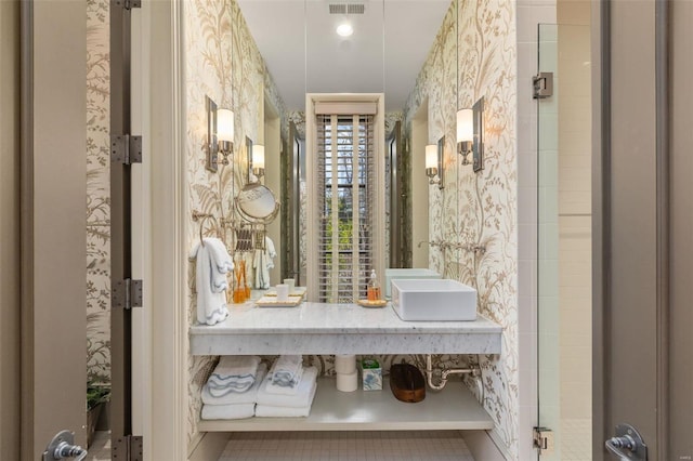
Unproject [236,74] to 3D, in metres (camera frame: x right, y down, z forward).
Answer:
(-0.68, -0.97, 2.16)

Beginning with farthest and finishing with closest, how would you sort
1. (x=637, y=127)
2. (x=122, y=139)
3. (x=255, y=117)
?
1. (x=255, y=117)
2. (x=122, y=139)
3. (x=637, y=127)

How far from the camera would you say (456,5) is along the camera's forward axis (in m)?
2.04

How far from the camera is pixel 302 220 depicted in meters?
2.22

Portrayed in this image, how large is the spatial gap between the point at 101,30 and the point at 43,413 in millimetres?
2349

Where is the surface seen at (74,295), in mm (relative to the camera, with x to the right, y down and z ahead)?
(-536, 129, 688)

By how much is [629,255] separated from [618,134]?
216 millimetres

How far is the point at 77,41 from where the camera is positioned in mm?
705

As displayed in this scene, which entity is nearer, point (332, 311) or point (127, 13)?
point (127, 13)

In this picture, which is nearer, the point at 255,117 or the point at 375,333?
the point at 375,333

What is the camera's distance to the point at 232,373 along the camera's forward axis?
170 centimetres

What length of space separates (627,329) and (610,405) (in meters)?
0.16

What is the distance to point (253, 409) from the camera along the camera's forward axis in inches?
64.3

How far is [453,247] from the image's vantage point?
6.93ft

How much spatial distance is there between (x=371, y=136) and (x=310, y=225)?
2.20ft

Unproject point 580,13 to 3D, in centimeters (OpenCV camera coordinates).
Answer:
(105, -97, 156)

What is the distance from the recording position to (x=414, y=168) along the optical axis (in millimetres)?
2281

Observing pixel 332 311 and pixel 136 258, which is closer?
pixel 136 258

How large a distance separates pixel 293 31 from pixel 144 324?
6.09 feet

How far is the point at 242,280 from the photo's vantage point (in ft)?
6.98

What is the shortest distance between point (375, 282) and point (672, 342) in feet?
5.23

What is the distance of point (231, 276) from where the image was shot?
6.82 ft

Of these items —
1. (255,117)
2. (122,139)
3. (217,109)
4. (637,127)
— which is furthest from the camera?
(255,117)
